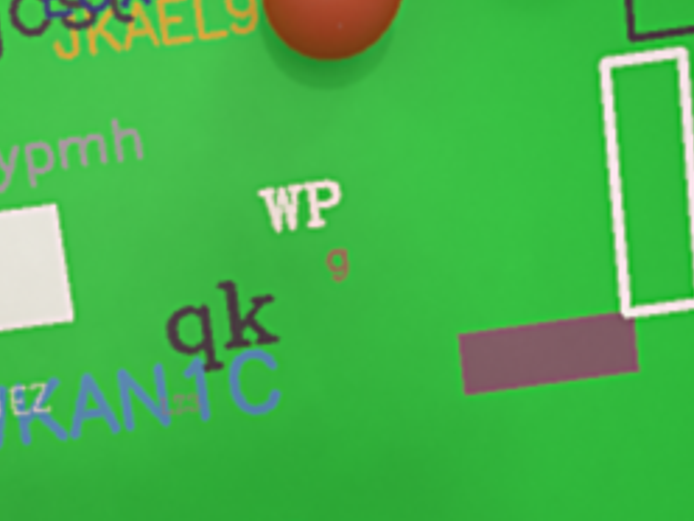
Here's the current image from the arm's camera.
Q: How far back from the lens is the spot at [524, 289]?
[1] 450 millimetres
[2] 306 millimetres
[3] 663 millimetres
[4] 977 millimetres
A: 2
Q: Check: the spot at [608, 513] nearer than 190 millimetres to camera?
[1] Yes
[2] No
A: 2
Q: Guess how far the spot at [118, 116] is from the lens.
[1] 133 millimetres
[2] 284 millimetres
[3] 605 millimetres
A: 2
Q: Give me the range from the camera to the spot at [253, 340].
[1] 566 millimetres
[2] 291 millimetres
[3] 1101 millimetres
A: 2
Q: distance from camera to the spot at [337, 211]?
[1] 630 millimetres
[2] 296 millimetres
A: 2
Q: Measure the spot at [118, 116] to the spot at [608, 513], straight line.
[1] 371 millimetres
[2] 215 millimetres
[3] 638 millimetres
[4] 1098 millimetres
A: 2
Q: If you stretched a string from the spot at [337, 211] straight to the spot at [524, 289], how long would it be?
[1] 268 millimetres
[2] 69 millimetres
[3] 35 millimetres
[4] 136 millimetres
A: 2
